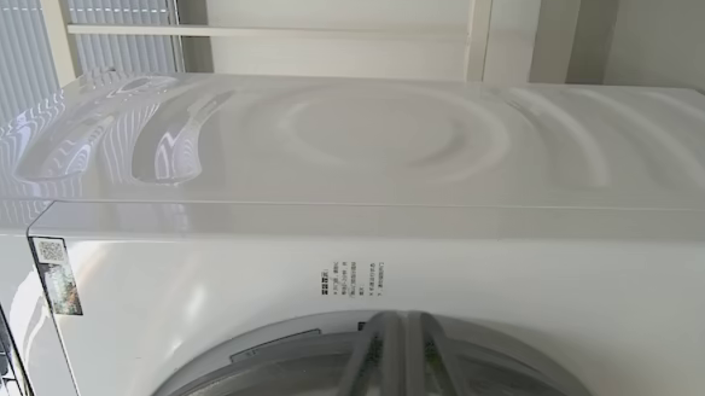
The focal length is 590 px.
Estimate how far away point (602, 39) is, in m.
1.022
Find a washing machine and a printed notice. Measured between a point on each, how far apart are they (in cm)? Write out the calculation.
Washing machine: at (152, 252), depth ≈ 39.5 cm
Printed notice: at (351, 277), depth ≈ 41.0 cm
Offset in the image plane ≈ 13.5 cm
Depth offset = 41.0 − 39.5 = 1.5 cm
Total distance = √(offset in the image plane² + depth offset²) = √(13.5² + 1.5²) = 13.6 cm
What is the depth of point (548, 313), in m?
0.429
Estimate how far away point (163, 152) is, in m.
0.506
